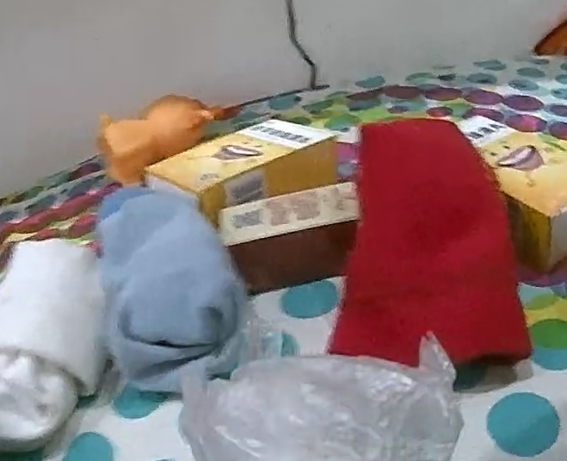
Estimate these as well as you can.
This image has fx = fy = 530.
Query: I need to know which is nearer the camera, the point at column 130, row 372 or the point at column 286, row 388. Answer in a sentence.
Result: When the point at column 130, row 372 and the point at column 286, row 388 are compared by distance to the camera, the closer is the point at column 286, row 388.
Query: I need to know which is nearer the camera, the point at column 247, row 239 or the point at column 398, row 328. Answer in a sentence.
Result: When the point at column 247, row 239 and the point at column 398, row 328 are compared by distance to the camera, the closer is the point at column 398, row 328.
Query: I need to know which is nearer the camera, the point at column 478, row 62 or the point at column 275, row 316. Answer in a sentence.
Result: When the point at column 478, row 62 and the point at column 275, row 316 are compared by distance to the camera, the closer is the point at column 275, row 316.
Query: How far is it from the point at column 286, row 388 over to the point at column 247, row 239? Answer in centimeters. Answer in a sentence.
Result: A string stretched from the point at column 286, row 388 to the point at column 247, row 239 would measure 12.2 cm.
Query: What's the range from the camera to the point at column 11, row 248? Answer in centimeters. Answer in a sentence.
Result: The depth of the point at column 11, row 248 is 31.6 cm.
Query: Straight-line distance, the point at column 275, row 316 to the point at column 478, row 62? Answer in centimeters. Answer in a sentence.
Result: The point at column 478, row 62 lies at a distance from the point at column 275, row 316 of about 31.8 cm.
